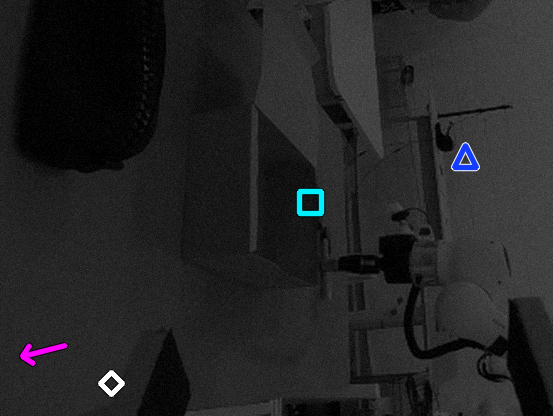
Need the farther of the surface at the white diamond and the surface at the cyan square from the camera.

The surface at the cyan square

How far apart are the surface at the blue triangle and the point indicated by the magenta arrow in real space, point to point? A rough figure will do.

Around 416 cm

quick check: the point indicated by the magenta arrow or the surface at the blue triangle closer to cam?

The point indicated by the magenta arrow

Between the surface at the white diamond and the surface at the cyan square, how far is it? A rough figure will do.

Around 45 cm

